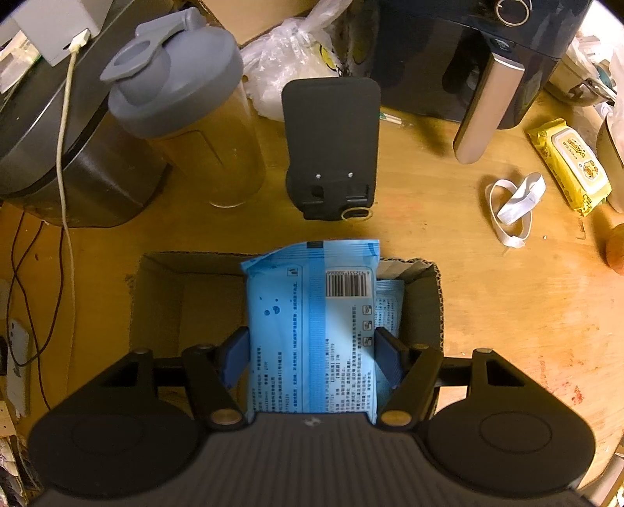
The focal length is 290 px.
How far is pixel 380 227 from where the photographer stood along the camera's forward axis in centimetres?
27.9

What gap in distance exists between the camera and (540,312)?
25.0 cm

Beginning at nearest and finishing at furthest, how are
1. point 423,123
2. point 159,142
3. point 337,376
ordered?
point 337,376 < point 159,142 < point 423,123

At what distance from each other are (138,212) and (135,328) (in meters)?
0.129

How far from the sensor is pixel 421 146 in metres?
0.297

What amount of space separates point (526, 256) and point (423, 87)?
221 millimetres

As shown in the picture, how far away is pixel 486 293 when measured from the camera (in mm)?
259

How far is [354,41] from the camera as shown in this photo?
24.8 centimetres

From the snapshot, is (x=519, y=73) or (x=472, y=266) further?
(x=472, y=266)

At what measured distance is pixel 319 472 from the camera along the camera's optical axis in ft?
0.137

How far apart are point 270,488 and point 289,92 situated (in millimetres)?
195

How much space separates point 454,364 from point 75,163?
263mm

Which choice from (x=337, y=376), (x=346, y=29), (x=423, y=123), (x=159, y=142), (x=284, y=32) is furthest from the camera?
(x=423, y=123)

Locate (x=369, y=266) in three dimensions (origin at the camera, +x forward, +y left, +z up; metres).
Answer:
(0.139, -0.030, -0.001)

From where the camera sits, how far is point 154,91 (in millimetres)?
117

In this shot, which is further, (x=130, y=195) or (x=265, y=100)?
(x=265, y=100)

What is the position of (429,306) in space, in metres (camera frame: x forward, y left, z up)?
(0.198, -0.088, -0.031)

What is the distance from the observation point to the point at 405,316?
0.237 meters

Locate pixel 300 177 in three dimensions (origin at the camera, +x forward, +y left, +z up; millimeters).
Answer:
(221, 7, 68)

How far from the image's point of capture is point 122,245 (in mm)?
292

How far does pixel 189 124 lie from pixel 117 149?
0.348 ft

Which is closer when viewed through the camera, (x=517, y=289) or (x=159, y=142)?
(x=159, y=142)

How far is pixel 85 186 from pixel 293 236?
0.665 ft
